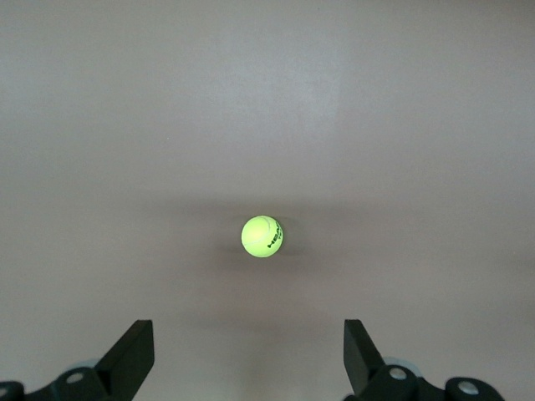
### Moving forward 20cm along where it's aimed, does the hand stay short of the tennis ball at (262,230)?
Yep.

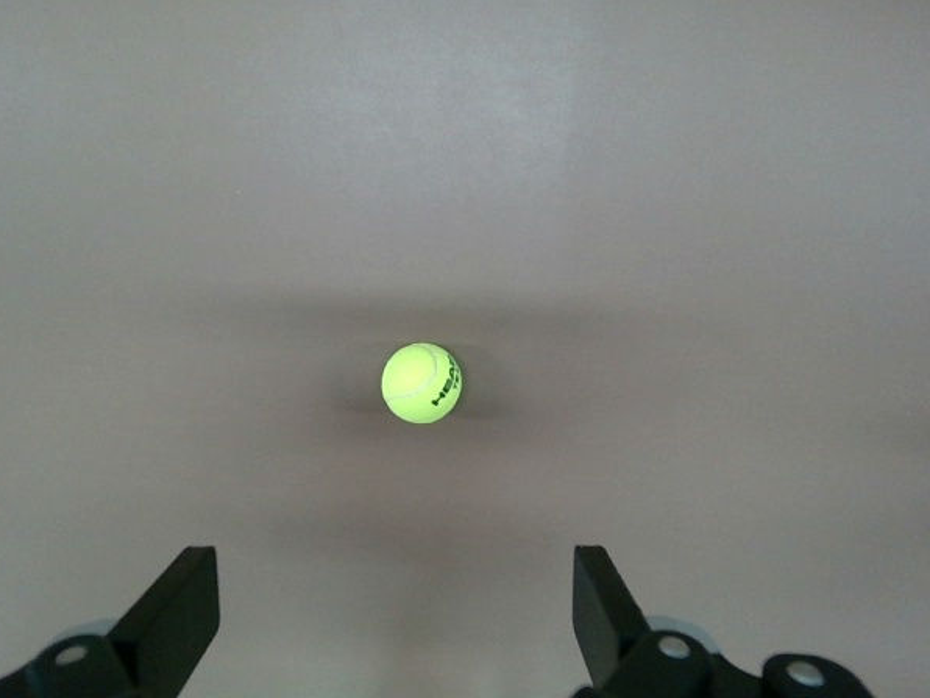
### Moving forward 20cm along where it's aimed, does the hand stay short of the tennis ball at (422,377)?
Yep.

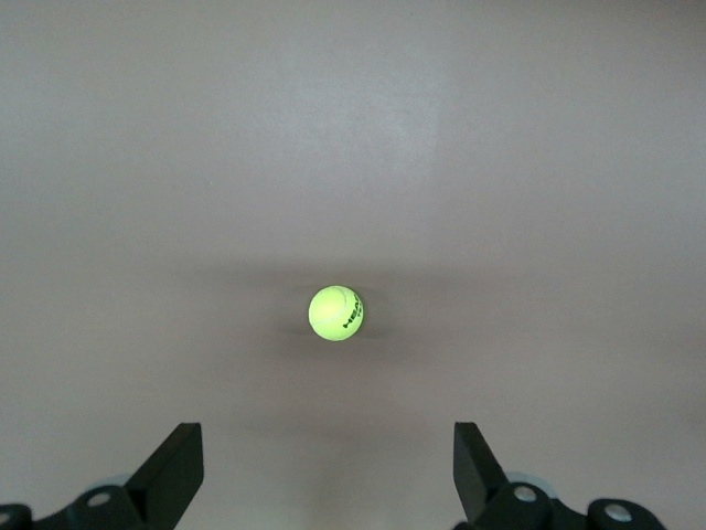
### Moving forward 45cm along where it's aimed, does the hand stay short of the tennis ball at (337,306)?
Nope.

